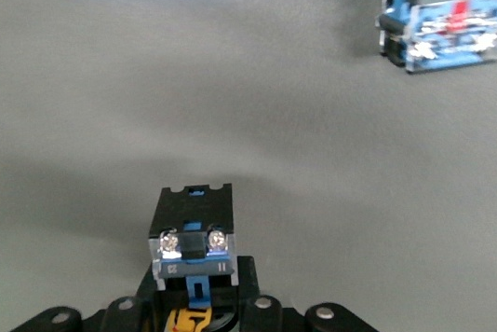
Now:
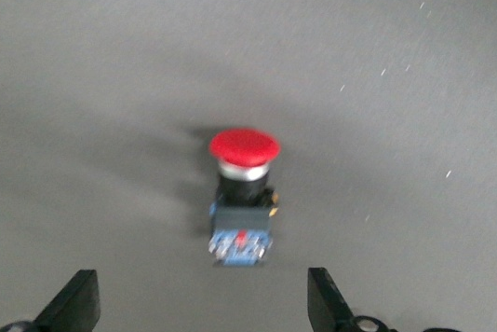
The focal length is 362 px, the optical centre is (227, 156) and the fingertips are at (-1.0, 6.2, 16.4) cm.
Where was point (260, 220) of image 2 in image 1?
out of view
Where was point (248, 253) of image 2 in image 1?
[467, 45]
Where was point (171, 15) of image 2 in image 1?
out of view
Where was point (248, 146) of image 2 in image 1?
out of view
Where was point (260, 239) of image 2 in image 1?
[490, 14]
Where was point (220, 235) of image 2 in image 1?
[421, 18]
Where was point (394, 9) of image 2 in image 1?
out of view
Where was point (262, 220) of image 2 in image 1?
out of view
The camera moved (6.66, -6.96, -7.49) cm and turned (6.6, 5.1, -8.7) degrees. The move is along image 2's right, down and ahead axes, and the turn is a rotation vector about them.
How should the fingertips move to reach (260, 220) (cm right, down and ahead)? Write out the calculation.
In image 1: out of view, so can't triangulate
Depth by eye ≈ 20.8 cm
Right of the camera = (x - centre x) × depth / focal length = (260 - 227) × 20.8 / 362 = 1.9 cm
Down from the camera = (y - centre y) × depth / focal length = (220 - 156) × 20.8 / 362 = 3.7 cm
From the fingertips = (right, down, depth) - fingertips = (1.9, 3.7, 20.8) - (-1.0, 6.2, 16.4) = (2.9, -2.5, 4.4) cm
Between the fingers? no
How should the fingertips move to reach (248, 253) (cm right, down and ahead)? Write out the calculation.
In image 1: (467, 45)
Lens distortion: small
With the camera's turn undone = (467, 45) rotated by (-6.6, -5.1, 8.7) degrees = (428, 126)
Parallax in x = 428 - 248 = 180 px
Pixels from centre = 428 - 227 = 201 px
Depth = (focal length × move right - pixels from centre × move ahead) / parallax = (362 × 6.66 - 201 × (-7.49)) / 180 = (2410.92 - (-1505.49)) / 180 = 3916.41 / 180 = 21.8 cm
Right of the camera = (x - centre x) × depth / focal length = (248 - 227) × 21.8 / 362 = 1.3 cm
Down from the camera = (y - centre y) × depth / focal length = (253 - 156) × 21.8 / 362 = 5.8 cm
From the fingertips = (right, down, depth) - fingertips = (1.3, 5.8, 21.8) - (-1.0, 6.2, 16.4) = (2.3, -0.4, 5.4) cm
Between the fingers? no
